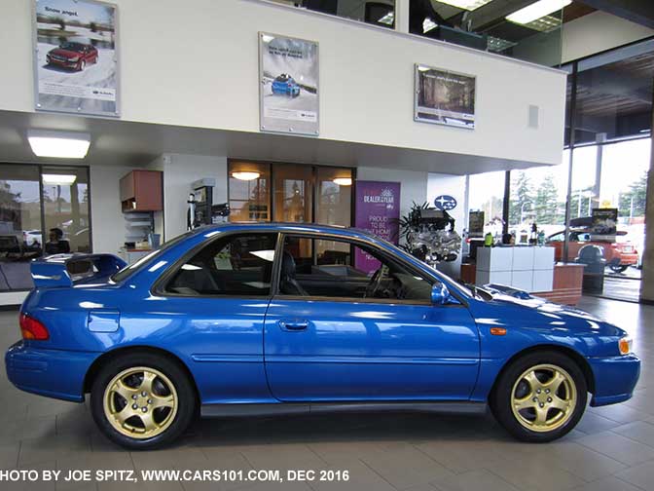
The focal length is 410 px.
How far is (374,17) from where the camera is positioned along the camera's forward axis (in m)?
6.05

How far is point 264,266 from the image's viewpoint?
9.13 ft

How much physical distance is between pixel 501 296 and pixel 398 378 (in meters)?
1.08

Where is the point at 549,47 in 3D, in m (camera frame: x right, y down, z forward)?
(4.21, -3.75, 7.76)

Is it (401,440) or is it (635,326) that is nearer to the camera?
(401,440)

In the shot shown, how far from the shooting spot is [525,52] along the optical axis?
729cm

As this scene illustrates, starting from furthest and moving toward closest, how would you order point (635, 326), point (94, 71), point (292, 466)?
point (635, 326), point (94, 71), point (292, 466)

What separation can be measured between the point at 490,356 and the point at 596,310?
7.04 meters

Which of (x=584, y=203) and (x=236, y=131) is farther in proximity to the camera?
(x=584, y=203)

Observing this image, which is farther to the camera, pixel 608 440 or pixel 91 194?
pixel 91 194

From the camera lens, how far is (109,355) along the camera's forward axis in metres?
2.54

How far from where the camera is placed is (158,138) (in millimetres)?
5554

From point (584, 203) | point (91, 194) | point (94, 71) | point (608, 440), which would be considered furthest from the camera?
point (584, 203)

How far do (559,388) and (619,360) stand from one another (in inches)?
17.2

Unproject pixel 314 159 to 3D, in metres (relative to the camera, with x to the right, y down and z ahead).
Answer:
(-0.23, -1.59, 7.56)

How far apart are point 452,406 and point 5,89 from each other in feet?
16.2

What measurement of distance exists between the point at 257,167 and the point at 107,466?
5.81 m

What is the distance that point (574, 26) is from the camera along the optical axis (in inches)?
398

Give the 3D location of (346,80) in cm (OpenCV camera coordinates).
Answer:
(27, -225, 560)

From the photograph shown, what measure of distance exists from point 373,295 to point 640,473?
6.43 ft

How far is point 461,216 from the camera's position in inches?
391

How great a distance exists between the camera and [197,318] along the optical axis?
2.52 metres

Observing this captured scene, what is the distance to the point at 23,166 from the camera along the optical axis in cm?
769
